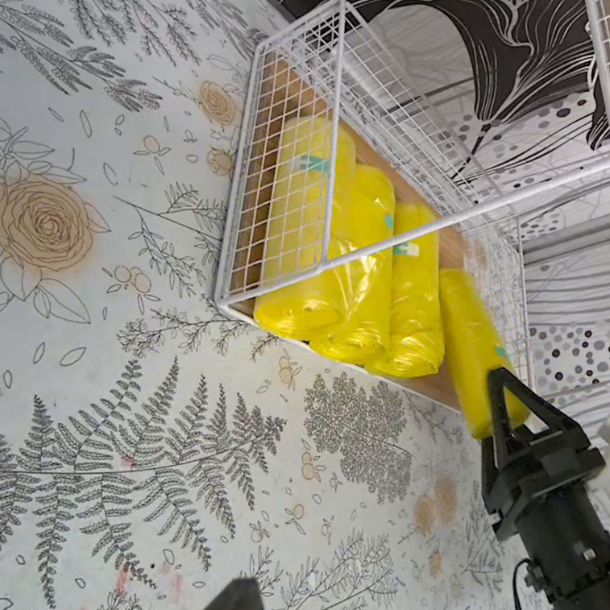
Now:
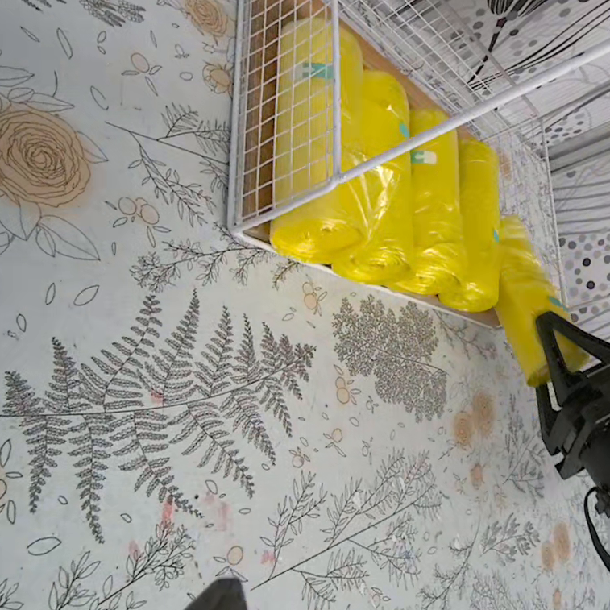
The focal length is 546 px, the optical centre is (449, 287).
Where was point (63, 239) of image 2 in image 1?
[58, 302]
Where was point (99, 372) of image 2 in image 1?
[74, 432]
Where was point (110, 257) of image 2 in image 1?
[100, 321]
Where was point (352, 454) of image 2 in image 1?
[311, 532]
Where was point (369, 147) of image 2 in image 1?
[355, 236]
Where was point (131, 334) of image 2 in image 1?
[110, 397]
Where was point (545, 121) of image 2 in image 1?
[521, 218]
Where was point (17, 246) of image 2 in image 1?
[14, 306]
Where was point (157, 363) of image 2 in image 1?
[131, 427]
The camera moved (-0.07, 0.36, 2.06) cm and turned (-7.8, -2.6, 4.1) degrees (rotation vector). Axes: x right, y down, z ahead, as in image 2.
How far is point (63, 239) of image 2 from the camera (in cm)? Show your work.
Same point in image 1: (58, 302)
Lens distortion: small
Without the rotation = (58, 302) rotated by (7.8, 2.6, -4.1) degrees = (93, 255)
Disparity in x = 93 - 63 = 30 px
Pixels from centre = 93 - 449 = -356 px
Depth = (focal length * move right - pixels from centre * move ahead) / disparity = (546 * (-0.07) - (-356) * 2.06) / 30 = (-38.22 - (-733.36)) / 30 = 695.14 / 30 = 23.2 cm
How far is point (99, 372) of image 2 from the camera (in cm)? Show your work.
Same point in image 1: (74, 432)
Lens distortion: small, but non-square pixels can throw off triangulation
Depth by eye: about 23.1 cm
